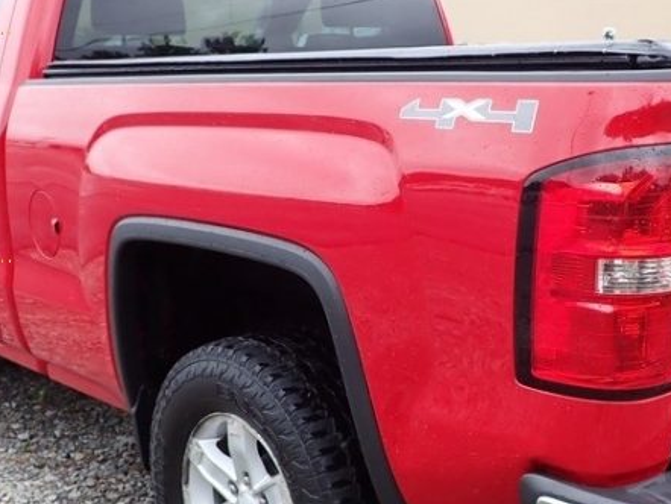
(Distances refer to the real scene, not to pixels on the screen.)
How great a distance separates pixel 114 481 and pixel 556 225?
252 cm

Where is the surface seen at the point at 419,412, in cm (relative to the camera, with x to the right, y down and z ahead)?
(17, 32, 205)

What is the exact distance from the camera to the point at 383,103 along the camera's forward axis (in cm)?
209

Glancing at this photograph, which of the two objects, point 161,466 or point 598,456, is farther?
point 161,466

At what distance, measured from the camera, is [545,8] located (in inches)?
1445

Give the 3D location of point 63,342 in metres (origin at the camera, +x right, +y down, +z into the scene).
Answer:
(-0.84, 0.28, 3.29)

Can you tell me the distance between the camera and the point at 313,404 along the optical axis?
7.78 ft

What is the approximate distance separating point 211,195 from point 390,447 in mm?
758

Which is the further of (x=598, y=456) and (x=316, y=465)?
(x=316, y=465)

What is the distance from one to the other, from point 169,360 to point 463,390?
1292 millimetres

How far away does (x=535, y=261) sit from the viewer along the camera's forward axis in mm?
1802

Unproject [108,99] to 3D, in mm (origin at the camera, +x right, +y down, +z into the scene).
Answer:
(-610, -412, 2876)

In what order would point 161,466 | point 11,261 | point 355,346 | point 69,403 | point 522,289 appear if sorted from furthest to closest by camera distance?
point 69,403
point 11,261
point 161,466
point 355,346
point 522,289

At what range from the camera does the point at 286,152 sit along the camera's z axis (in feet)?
7.59

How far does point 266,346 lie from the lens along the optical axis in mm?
2509

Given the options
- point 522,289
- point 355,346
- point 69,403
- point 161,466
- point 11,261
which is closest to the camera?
point 522,289

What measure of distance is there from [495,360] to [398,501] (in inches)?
18.2

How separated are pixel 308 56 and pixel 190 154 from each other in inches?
17.2

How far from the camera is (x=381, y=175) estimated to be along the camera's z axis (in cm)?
207

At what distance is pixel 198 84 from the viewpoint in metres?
2.58

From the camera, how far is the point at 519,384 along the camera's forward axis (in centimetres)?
187

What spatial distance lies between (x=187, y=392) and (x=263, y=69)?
83 centimetres

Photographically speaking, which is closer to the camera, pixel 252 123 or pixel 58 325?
pixel 252 123
